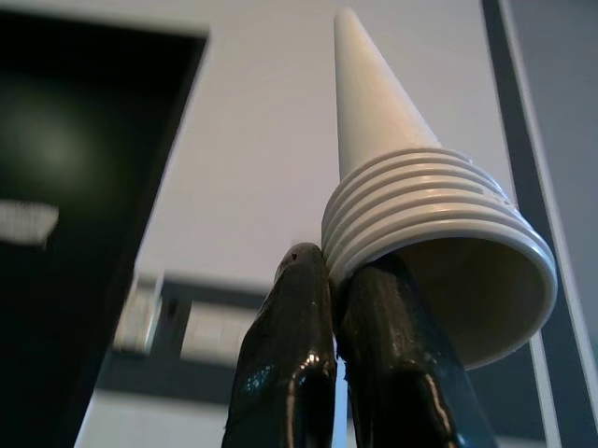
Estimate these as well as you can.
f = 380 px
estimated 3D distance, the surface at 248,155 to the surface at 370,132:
688 millimetres.
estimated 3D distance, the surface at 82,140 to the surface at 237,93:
366 millimetres.
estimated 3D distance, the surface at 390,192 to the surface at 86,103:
979 millimetres.
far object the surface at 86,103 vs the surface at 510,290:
The surface at 86,103.
